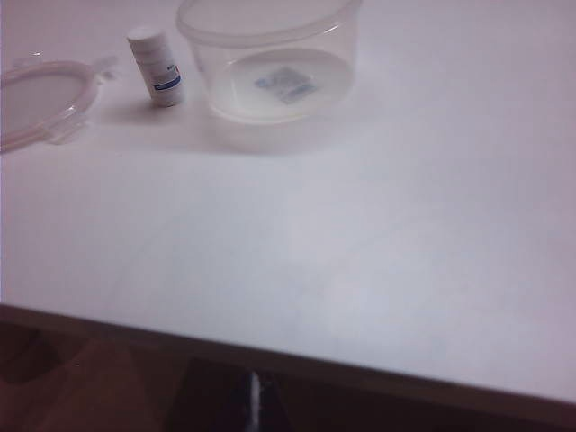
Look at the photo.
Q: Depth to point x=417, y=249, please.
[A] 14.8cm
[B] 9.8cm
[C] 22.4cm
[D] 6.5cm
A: [C]
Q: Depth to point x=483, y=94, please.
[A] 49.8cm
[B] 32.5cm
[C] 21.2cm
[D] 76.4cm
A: [B]
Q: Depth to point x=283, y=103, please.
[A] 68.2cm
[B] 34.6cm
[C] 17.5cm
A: [B]
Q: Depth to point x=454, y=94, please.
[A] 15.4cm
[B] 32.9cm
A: [B]
